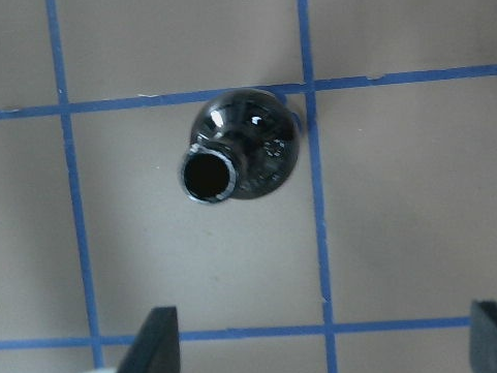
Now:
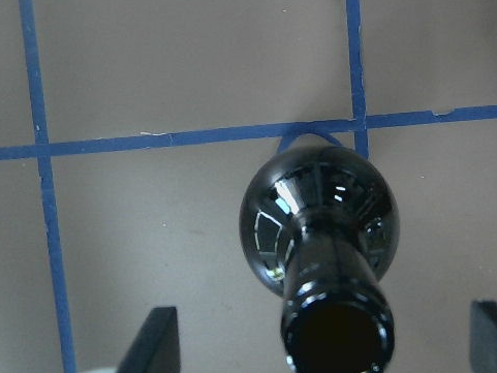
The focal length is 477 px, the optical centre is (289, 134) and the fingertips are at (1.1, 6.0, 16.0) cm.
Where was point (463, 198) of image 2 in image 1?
[393, 147]
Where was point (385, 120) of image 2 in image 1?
[329, 84]
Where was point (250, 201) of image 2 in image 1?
[195, 128]
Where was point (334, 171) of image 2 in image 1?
[255, 106]
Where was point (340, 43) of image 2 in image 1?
[292, 23]
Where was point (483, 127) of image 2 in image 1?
[408, 89]
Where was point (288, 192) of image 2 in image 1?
[219, 117]
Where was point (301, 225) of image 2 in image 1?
[219, 133]
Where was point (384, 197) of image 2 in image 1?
[289, 129]
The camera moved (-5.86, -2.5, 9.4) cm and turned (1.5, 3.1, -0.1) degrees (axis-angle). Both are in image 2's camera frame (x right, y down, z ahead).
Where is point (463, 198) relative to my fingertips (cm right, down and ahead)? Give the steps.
Match in image 1: (393, 147)
Lens distortion: small
Corrected for the turn = (393, 147) rotated by (-1.5, -3.1, 0.1) degrees = (366, 159)
Shift in x = 366 − 463 = -97 px
Pixels from centre = 366 − 289 = 77 px
Depth = (focal length × move right − pixels from centre × move ahead) / shift = (477 × (-5.86) − 77 × 9.4) / (-97) = (-2795.22 − 723.8) / (-97) = -3519.02 / (-97) = 36.3 cm
Right of the camera = (x − centre x) × depth / focal length = (463 − 289) × 36.3 / 477 = 13.2 cm
Down from the camera = (y − centre y) × depth / focal length = (198 − 134) × 36.3 / 477 = 4.9 cm
Offset = (right, down, depth) − fingertips = (13.2, 4.9, 36.3) − (1.1, 6.0, 16.0) = (12.1, -1.1, 20.3) cm
If I closed now, would that point be between the fingertips? no
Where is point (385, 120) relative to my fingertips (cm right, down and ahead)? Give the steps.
Match in image 1: (329, 84)
Lens distortion: small
Corrected for the turn = (329, 84) rotated by (-1.5, -3.1, 0.1) degrees = (303, 97)
Shift in x = 303 − 385 = -82 px
Pixels from centre = 303 − 289 = 14 px
Depth = (focal length × move right − pixels from centre × move ahead) / shift = (477 × (-5.86) − 14 × 9.4) / (-82) = (-2795.22 − 131.6) / (-82) = -2926.82 / (-82) = 35.7 cm
Right of the camera = (x − centre x) × depth / focal length = (385 − 289) × 35.7 / 477 = 7.2 cm
Down from the camera = (y − centre y) × depth / focal length = (120 − 134) × 35.7 / 477 = -1.0 cm
Offset = (right, down, depth) − fingertips = (7.2, -1.0, 35.7) − (1.1, 6.0, 16.0) = (6.1, -7.0, 19.7) cm
If I closed now, would that point be between the fingertips? no
